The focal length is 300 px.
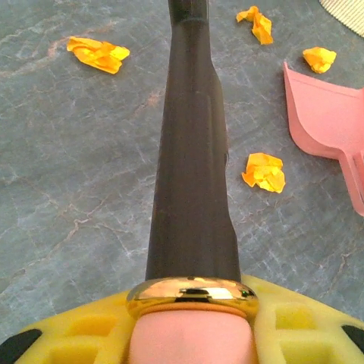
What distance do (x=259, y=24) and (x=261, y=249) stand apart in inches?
11.39

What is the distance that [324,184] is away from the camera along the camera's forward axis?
35.9cm

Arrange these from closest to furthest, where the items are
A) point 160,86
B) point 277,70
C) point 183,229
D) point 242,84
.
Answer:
point 183,229
point 160,86
point 242,84
point 277,70

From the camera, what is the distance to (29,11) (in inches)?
12.34

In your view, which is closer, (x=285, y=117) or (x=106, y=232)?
(x=106, y=232)

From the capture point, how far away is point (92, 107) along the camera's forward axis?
302mm

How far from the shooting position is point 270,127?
0.361 metres

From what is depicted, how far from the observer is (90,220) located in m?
0.268

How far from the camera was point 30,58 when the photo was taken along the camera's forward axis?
0.298 metres

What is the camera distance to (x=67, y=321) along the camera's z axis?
0.217ft

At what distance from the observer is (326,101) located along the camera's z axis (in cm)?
40.1

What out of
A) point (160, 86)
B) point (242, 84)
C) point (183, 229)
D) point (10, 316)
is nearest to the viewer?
point (183, 229)

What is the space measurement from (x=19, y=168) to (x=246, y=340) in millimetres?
262

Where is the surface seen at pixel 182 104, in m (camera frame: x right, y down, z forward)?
(0.000, -0.024, 0.092)

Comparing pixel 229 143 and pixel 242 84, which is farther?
pixel 242 84

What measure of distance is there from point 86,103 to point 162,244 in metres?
0.266

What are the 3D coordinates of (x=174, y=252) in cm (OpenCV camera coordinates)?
(-0.2, 1.6, 6.7)

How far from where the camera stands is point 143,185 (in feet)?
0.959

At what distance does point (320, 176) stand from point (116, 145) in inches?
9.65

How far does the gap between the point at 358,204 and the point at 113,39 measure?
32.3 centimetres

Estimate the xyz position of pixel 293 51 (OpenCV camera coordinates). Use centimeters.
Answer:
(15.8, -18.5, 41.7)
